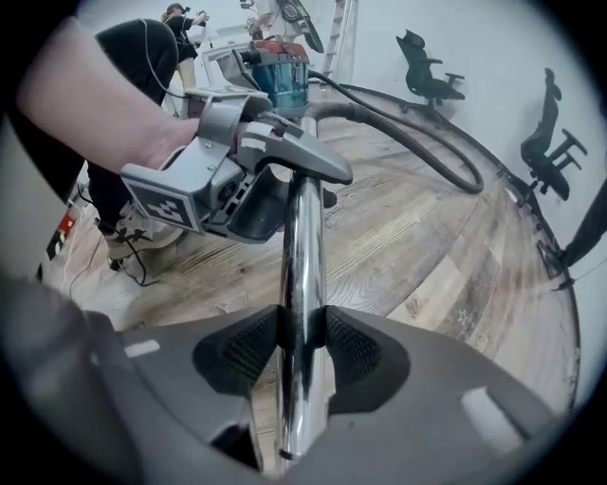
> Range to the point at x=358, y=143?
Measured from the camera, the point at x=358, y=143 is 551mm away.
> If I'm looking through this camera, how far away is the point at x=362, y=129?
The range from the camera to the point at x=362, y=129 is 654mm.
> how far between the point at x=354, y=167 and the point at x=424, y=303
Measured in 3D, the distance from the point at x=354, y=167 to the point at x=424, y=303 is 446mm.
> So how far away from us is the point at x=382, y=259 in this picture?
The image puts the point at x=382, y=259 at a depth of 286mm.
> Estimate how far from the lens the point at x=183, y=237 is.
The point at x=183, y=237 is at a depth of 318mm.
